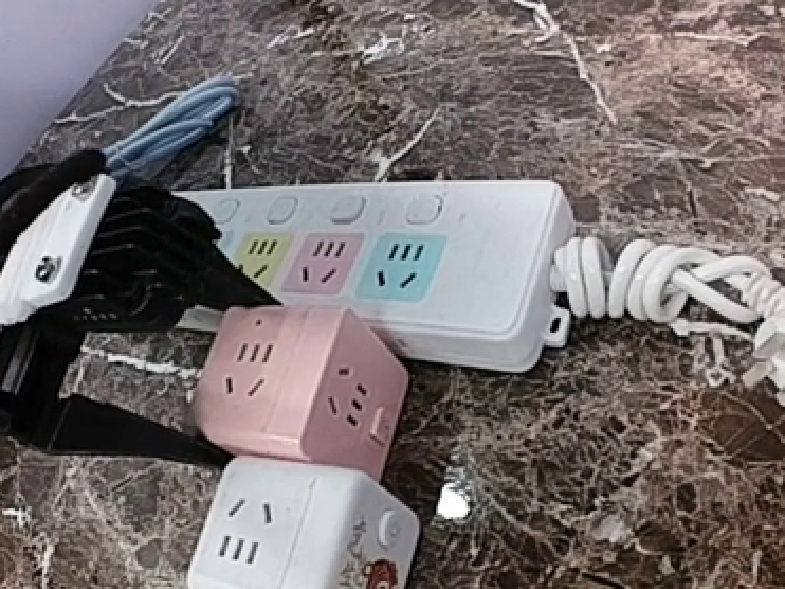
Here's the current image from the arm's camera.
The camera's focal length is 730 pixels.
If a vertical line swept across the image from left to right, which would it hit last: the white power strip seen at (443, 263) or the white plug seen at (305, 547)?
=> the white power strip
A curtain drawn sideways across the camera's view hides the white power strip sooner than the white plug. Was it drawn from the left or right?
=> right
